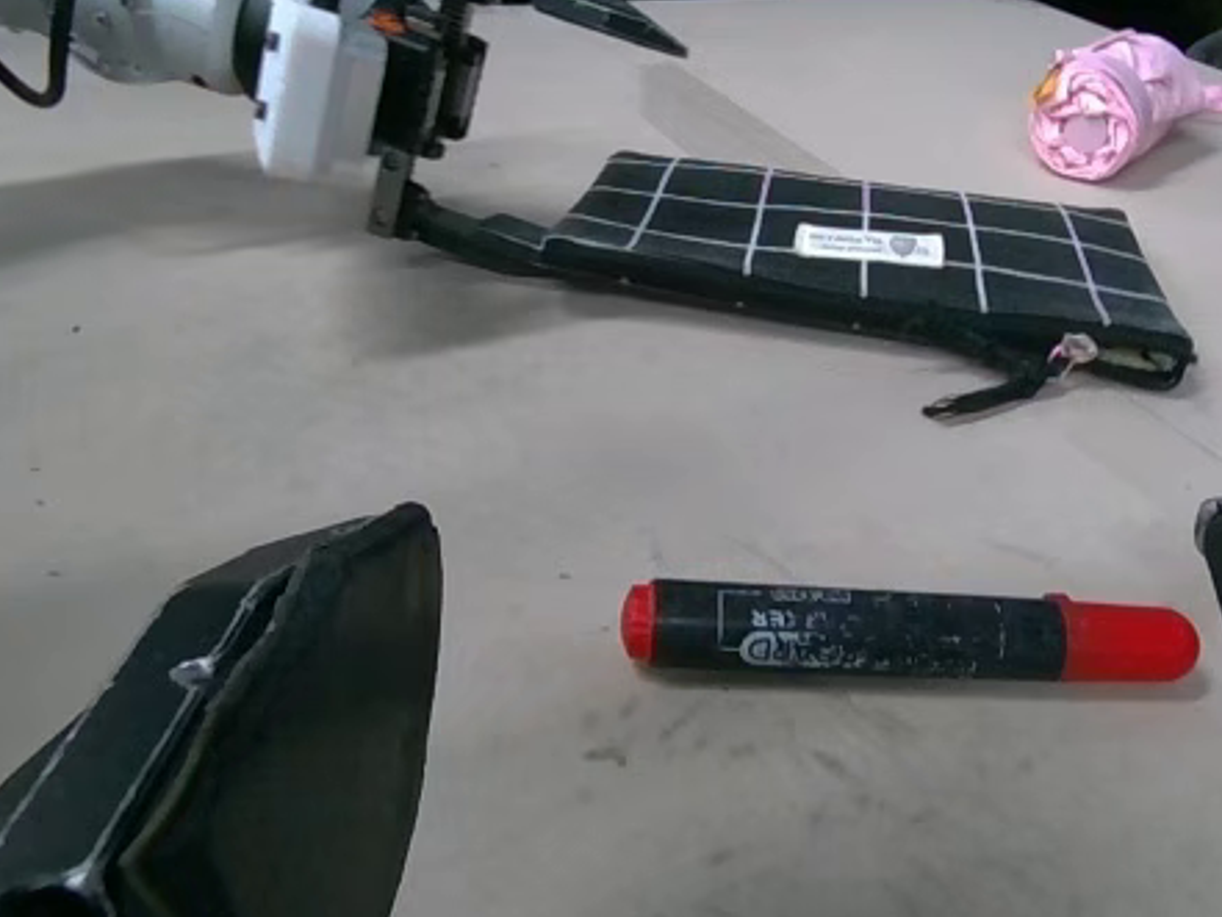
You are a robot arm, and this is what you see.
Width-wise, the red marker seen at column 680, row 624 comes in at 0.7 inches.
In real life, the red marker seen at column 680, row 624 is about 4.9 inches long.
The distance between the lens and the red marker seen at column 680, row 624 is 8.9 inches.
